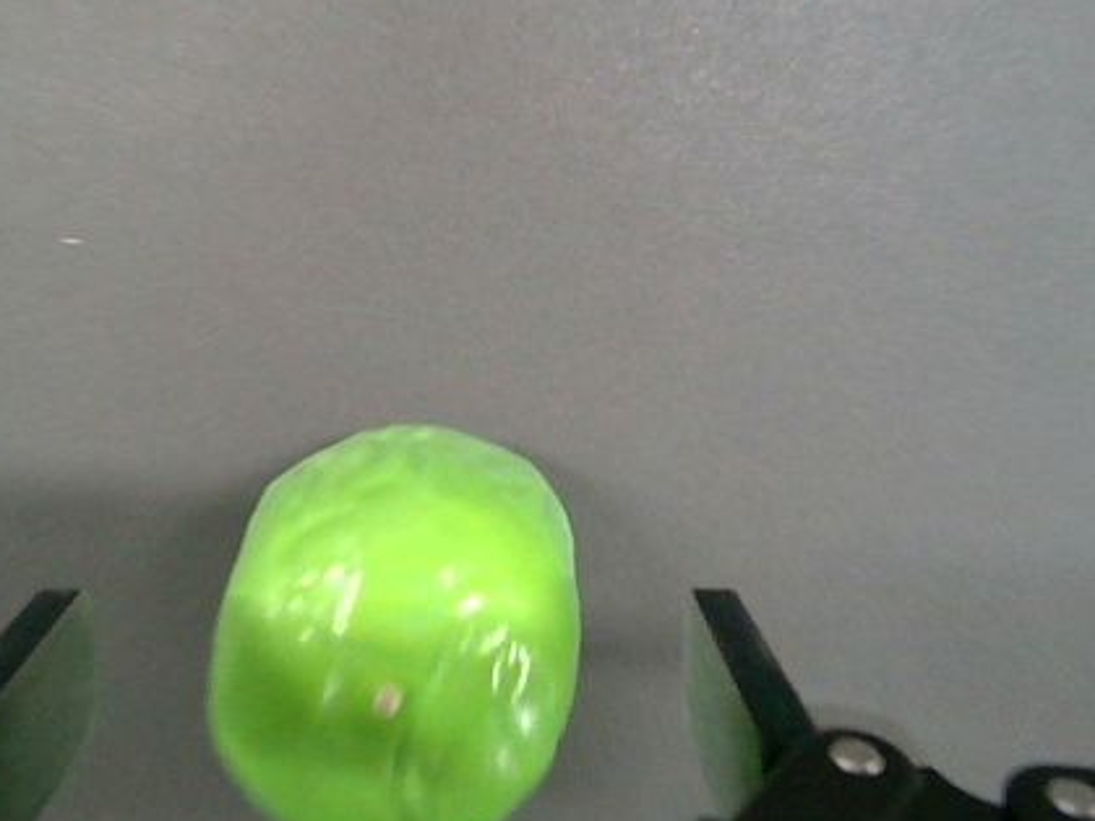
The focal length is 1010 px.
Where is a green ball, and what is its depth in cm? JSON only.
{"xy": [394, 637], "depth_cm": 15.3}
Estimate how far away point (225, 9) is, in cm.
23.5
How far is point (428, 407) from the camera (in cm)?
23.2
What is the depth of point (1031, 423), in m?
0.231
